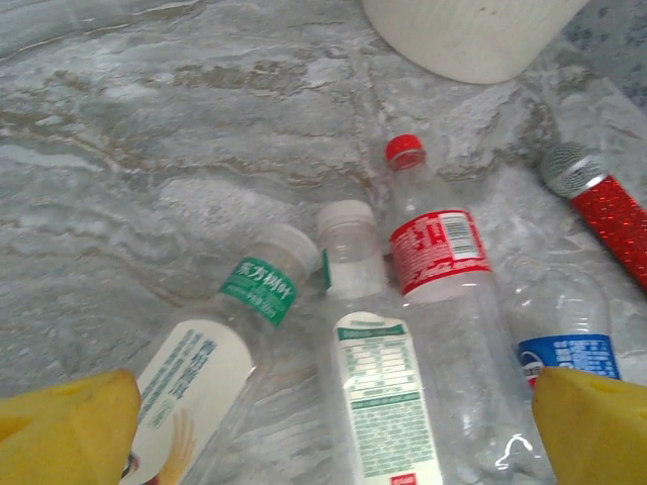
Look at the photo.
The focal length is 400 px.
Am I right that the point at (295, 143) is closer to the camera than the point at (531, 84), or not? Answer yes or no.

yes

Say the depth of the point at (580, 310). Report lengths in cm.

25.8 centimeters

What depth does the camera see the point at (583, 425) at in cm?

7.5 centimeters

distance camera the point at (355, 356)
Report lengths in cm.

21.2 centimeters

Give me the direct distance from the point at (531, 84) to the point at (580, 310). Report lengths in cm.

30.3 centimeters

